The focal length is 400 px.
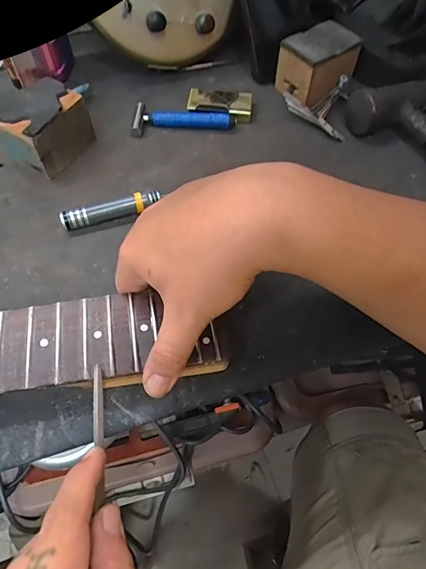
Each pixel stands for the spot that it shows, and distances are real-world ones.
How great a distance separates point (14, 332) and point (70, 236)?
0.110 meters

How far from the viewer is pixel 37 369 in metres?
0.265

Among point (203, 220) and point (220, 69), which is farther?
point (220, 69)

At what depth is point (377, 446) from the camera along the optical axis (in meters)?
0.489

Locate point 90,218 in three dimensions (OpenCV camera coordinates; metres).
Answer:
(-0.108, -0.058, 0.350)

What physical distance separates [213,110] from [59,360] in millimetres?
301

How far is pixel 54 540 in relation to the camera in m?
0.182

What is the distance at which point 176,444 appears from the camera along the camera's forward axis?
22.89 inches

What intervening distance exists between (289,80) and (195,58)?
0.373 ft

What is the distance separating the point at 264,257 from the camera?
0.728 ft

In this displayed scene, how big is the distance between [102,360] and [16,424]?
7.7 cm

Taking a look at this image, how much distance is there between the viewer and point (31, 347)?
0.272 meters

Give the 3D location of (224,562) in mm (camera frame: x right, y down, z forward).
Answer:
(25, 613, 878)

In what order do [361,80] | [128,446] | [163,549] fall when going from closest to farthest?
[361,80]
[128,446]
[163,549]

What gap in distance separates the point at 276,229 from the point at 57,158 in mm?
260

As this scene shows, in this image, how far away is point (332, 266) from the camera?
0.755 feet

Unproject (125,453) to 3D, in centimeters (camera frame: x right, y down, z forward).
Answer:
(-12.9, 25.1, 59.0)

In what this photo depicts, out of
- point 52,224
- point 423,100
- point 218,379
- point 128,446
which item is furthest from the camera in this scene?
point 128,446

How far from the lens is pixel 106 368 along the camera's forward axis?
0.268 metres

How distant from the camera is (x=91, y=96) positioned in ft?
1.467

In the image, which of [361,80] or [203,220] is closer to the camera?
[203,220]

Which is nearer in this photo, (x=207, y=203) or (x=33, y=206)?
(x=207, y=203)

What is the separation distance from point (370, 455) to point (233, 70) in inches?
19.47
